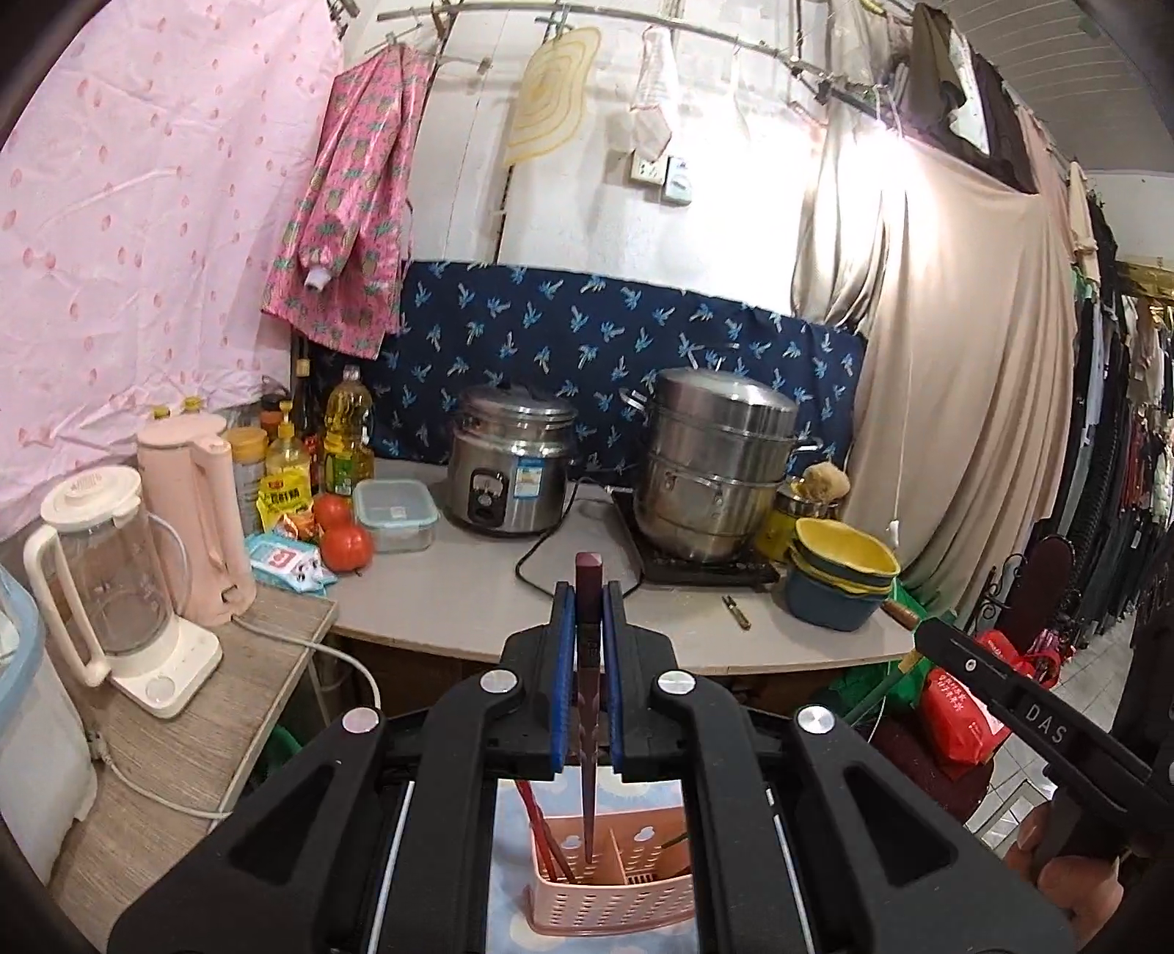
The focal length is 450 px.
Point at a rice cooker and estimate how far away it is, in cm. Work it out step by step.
Location: (511, 432)
Edges: (451, 453), (568, 465)
Size in pixels = sqrt((568 - 451)^2 + (465 - 453)^2) = 118 px
Physical size ≈ 22.0 cm
Depth = focal length * physical size / size in pixels = 450 * 22.0 / 118 = 83.9 cm
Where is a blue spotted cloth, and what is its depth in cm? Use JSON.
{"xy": [572, 336], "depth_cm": 99.7}
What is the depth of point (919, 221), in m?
0.769
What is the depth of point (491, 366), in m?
1.015
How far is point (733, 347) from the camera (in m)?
1.034
